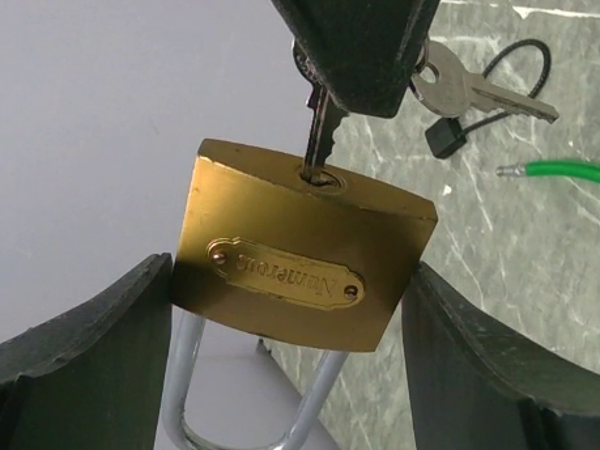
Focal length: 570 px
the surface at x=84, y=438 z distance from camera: 82 millimetres
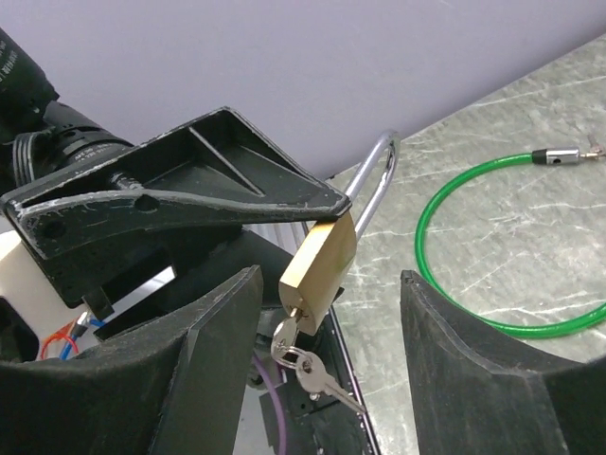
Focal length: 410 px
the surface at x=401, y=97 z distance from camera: 668 millimetres
